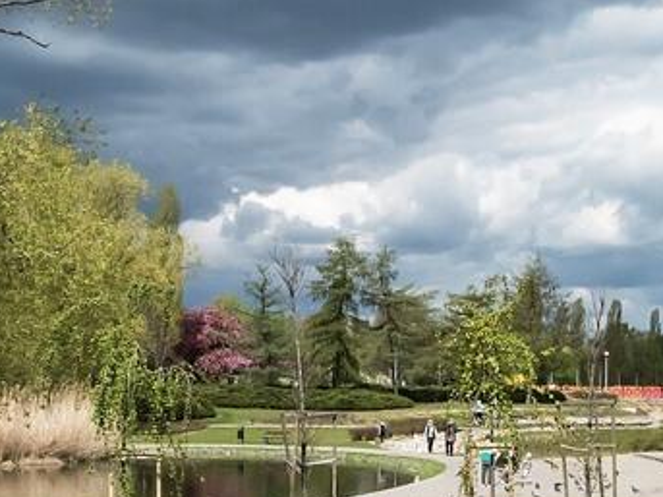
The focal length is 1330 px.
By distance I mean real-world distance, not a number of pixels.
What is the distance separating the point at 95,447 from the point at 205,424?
80.3 ft

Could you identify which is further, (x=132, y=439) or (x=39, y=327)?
(x=39, y=327)

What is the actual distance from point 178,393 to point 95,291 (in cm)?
396

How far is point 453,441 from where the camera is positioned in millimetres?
49351

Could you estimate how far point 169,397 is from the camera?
15405 millimetres

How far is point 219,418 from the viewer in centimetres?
7014

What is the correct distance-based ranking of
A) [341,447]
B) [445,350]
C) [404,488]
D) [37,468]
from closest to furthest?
[445,350] → [404,488] → [37,468] → [341,447]

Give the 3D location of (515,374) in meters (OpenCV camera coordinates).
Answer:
(2.08, 1.43, 14.98)

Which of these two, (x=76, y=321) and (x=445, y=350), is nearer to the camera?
(x=445, y=350)

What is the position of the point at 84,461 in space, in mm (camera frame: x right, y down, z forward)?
(-7482, 6461, 40757)

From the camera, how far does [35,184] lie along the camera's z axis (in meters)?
19.1

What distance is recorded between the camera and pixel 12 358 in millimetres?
19377

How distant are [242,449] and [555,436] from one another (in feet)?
105

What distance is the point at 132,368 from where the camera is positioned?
49.8ft

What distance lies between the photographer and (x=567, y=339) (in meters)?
77.6

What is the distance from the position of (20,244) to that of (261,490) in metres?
19.6

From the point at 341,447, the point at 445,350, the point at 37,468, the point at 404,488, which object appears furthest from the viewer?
the point at 341,447

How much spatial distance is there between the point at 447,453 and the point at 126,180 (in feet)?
56.2

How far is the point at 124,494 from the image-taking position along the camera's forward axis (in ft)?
49.4

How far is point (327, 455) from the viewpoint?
4486 centimetres

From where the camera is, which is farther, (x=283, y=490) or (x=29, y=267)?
(x=283, y=490)

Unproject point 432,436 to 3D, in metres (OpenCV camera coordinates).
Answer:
(3.87, 7.22, 50.90)

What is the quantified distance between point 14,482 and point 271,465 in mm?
11709
